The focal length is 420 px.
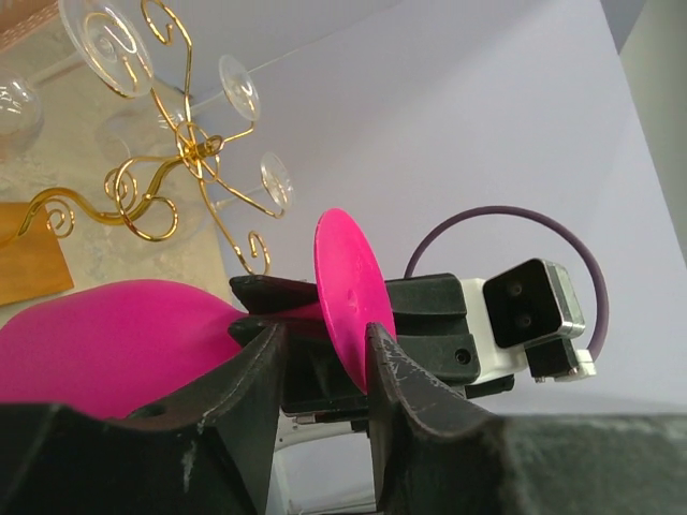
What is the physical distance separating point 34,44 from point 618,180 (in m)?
1.042

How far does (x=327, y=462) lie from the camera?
35.78 inches

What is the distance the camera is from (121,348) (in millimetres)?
167

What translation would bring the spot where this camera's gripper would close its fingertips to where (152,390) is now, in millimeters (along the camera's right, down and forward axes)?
(-68, 25, 12)

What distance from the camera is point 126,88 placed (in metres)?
0.273

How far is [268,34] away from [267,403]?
998 mm

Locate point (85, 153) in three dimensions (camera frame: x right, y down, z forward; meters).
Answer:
(-0.422, -0.172, 0.661)

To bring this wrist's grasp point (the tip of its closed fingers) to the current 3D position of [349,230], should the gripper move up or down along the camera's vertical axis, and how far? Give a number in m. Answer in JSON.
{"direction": "up", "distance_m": 0.037}

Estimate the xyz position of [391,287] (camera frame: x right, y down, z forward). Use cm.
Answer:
(2.1, 1.3, 20.6)

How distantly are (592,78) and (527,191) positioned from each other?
252mm

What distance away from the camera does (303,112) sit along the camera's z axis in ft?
3.223

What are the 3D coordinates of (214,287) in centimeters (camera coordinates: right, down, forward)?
(-28.9, 5.5, 89.5)

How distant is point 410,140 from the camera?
3.011 feet

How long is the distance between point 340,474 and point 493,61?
94.4 cm

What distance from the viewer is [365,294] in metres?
0.164

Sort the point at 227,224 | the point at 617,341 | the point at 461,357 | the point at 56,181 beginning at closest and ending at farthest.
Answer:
the point at 461,357, the point at 56,181, the point at 617,341, the point at 227,224

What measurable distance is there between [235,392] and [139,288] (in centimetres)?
12.6

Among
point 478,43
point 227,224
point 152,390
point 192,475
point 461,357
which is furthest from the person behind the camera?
point 227,224

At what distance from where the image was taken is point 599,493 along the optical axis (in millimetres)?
30

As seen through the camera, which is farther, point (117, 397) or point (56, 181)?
point (56, 181)

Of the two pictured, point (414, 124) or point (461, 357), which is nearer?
point (461, 357)

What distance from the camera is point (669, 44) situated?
73.81 inches

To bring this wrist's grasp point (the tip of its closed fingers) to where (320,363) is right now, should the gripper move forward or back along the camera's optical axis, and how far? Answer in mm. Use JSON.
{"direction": "forward", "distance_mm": 36}

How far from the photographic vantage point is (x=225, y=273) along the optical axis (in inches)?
38.20

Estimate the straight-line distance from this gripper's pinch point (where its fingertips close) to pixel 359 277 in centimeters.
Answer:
2.7

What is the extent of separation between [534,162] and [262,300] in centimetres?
83.8

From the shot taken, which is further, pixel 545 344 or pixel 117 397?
pixel 545 344
